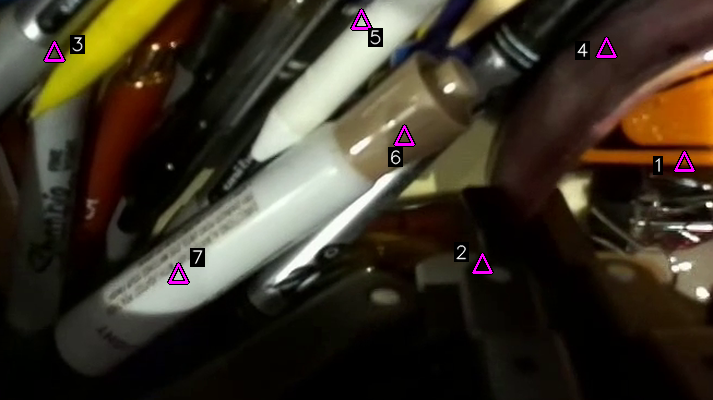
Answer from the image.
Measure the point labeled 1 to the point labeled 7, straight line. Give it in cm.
11.2 centimeters

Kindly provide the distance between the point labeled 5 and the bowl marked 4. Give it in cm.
4.5 centimeters

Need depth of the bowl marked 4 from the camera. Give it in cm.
14.5 centimeters

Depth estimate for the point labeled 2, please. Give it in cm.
13.0 centimeters

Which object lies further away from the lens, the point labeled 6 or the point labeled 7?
the point labeled 7

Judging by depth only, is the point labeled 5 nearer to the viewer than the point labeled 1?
yes

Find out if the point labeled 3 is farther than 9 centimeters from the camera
yes

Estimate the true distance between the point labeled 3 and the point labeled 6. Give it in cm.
6.5 centimeters

